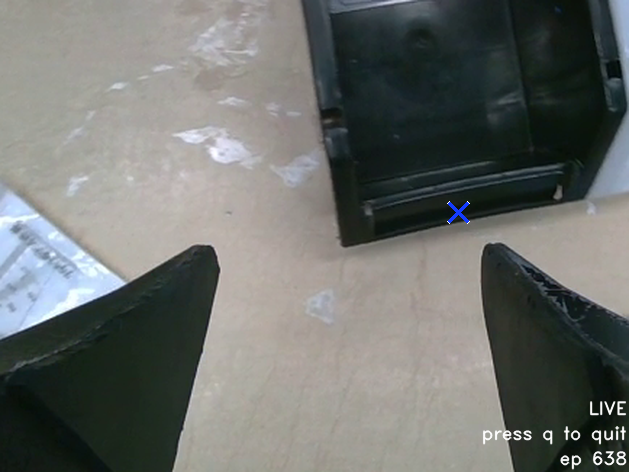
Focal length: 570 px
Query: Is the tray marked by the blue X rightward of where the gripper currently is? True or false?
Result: true
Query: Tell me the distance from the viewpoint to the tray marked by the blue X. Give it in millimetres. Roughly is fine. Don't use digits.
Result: two hundred fifty-seven millimetres
